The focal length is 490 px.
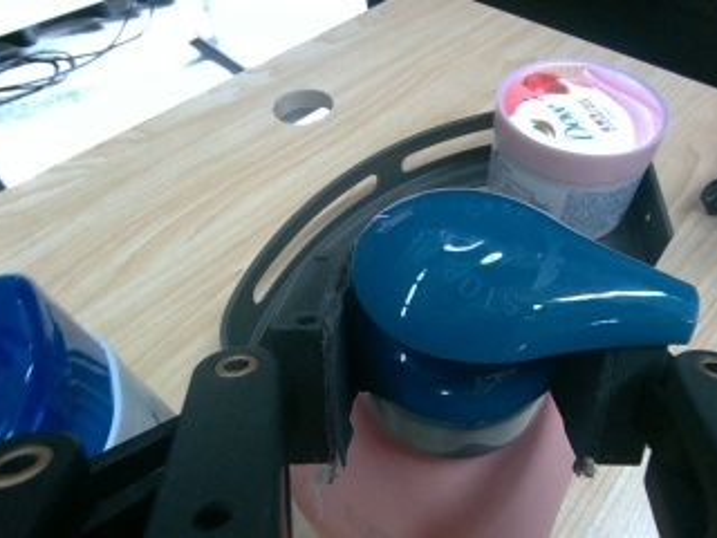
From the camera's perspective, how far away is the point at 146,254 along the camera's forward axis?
0.32m

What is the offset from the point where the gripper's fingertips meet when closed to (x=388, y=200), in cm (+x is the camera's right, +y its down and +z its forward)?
(0.1, -5.3, 21.3)

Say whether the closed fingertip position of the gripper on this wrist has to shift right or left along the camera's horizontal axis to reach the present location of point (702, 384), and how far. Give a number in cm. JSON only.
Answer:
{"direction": "right", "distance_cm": 2.7}

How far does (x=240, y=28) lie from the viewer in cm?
177.9

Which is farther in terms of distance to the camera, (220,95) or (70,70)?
(70,70)

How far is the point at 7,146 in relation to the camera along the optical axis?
143.2 centimetres

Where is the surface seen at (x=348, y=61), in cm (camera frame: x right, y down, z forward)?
(-0.8, -19.2, 45.3)

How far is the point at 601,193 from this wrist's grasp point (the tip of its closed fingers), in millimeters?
193

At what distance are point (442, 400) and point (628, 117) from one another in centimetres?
24.3

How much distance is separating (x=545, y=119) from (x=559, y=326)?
0.726 feet

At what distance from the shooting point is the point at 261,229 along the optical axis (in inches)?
12.89

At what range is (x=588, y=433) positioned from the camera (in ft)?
0.26

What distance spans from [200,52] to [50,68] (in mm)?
490

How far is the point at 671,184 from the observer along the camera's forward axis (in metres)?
0.32

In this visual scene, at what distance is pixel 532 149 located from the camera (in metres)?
0.25

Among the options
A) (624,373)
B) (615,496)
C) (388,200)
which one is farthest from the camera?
(388,200)

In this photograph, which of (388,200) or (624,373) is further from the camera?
(388,200)

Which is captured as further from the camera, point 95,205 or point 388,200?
point 95,205

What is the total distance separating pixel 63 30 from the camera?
1.87 metres

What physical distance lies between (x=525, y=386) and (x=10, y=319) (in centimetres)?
9.0

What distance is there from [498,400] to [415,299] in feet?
0.08

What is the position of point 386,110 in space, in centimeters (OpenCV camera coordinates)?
(2.4, -13.0, 40.1)

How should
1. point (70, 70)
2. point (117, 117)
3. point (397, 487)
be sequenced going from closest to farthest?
1. point (397, 487)
2. point (117, 117)
3. point (70, 70)

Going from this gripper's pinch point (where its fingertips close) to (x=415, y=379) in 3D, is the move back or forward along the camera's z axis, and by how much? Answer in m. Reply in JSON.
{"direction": "back", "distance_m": 0.027}

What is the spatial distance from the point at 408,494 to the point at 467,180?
0.27 m

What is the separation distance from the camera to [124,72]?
1660mm

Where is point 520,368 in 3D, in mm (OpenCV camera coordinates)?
(29, 18, 84)
